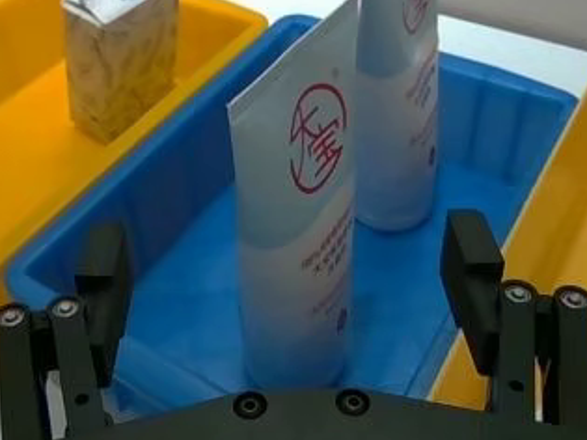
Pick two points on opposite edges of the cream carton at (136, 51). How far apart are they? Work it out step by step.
Real span ≈ 6.6 cm
Endpoints: (66, 51), (176, 51)
Apparent span = 176 − 66 = 110 px
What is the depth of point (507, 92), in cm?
37.4
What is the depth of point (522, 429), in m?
0.110
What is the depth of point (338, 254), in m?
0.268
